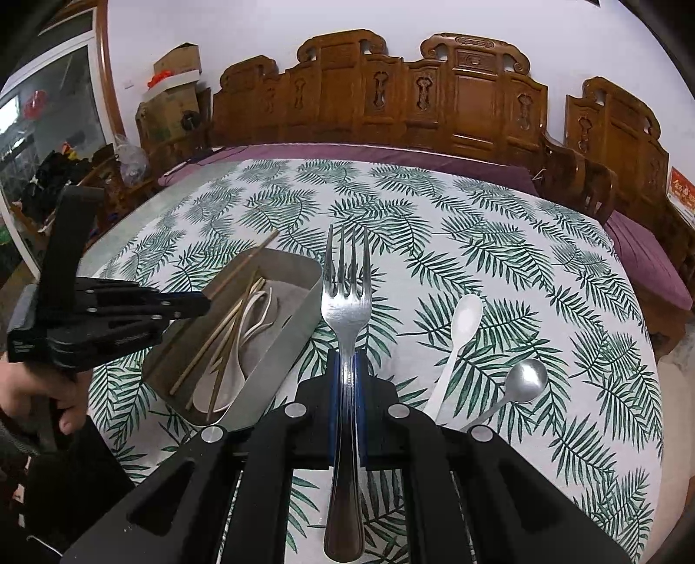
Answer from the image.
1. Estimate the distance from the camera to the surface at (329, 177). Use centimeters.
~60.7 centimeters
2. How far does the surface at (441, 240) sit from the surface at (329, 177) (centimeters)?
~34.5 centimeters
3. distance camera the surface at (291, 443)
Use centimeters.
~6.9 centimeters
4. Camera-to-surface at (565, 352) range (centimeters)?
~23.3 centimeters
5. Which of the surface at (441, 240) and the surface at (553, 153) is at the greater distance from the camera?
The surface at (553, 153)
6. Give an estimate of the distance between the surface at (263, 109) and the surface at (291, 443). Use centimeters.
~184.0 centimeters
